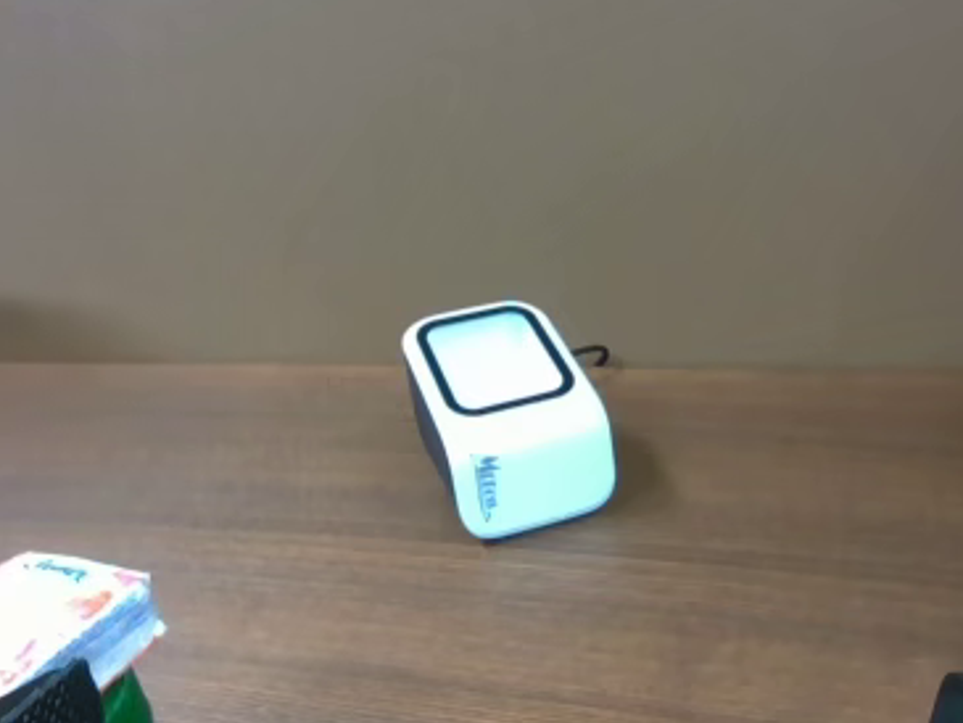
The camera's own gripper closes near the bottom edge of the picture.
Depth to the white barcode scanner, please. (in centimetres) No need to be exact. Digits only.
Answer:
44
